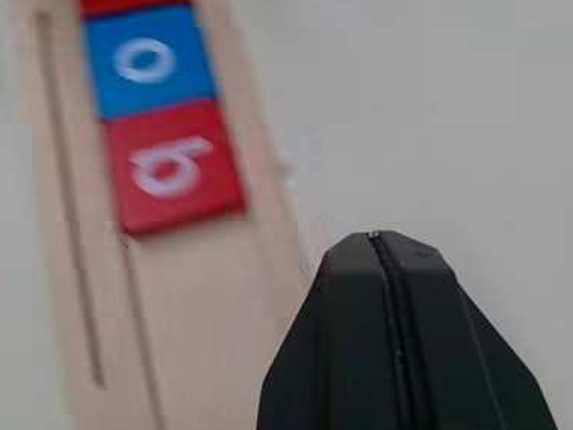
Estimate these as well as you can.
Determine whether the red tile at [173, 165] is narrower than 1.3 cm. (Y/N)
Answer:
N
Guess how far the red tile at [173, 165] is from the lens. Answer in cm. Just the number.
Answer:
14.1
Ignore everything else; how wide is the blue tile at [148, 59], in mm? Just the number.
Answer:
29
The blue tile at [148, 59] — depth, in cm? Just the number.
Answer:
15.1
